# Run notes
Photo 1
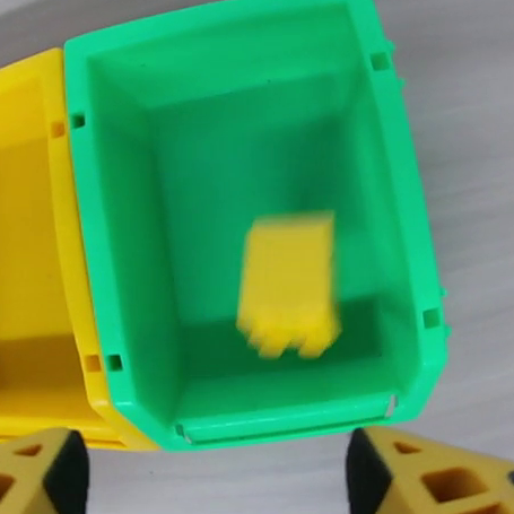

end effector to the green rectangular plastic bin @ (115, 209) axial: 102 mm
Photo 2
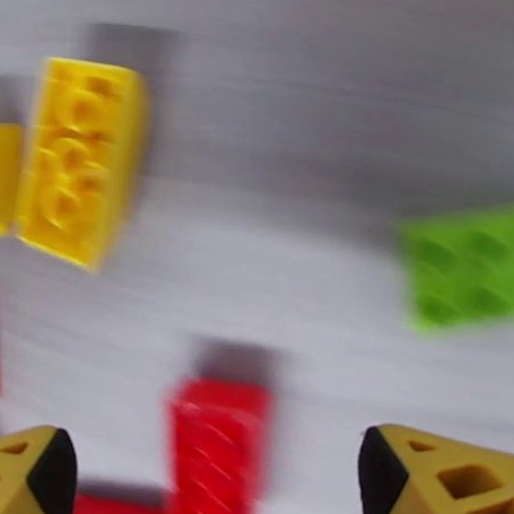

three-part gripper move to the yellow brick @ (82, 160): 48 mm to the left; 34 mm up; 81 mm forward
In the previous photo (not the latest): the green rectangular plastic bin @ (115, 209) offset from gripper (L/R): 44 mm to the left
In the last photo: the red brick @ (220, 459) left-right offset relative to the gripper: 4 mm to the left
